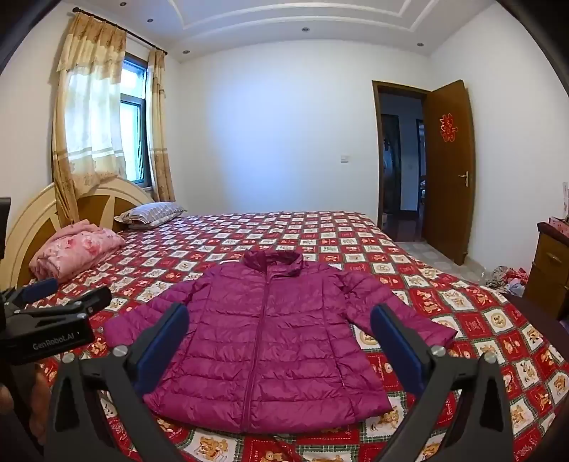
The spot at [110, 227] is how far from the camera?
55.2 in
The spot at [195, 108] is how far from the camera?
87.5 in
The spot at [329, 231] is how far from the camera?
45.6 in
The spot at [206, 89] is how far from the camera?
84.0 in
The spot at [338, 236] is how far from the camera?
41.8 in
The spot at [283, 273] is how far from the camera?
27.7 in
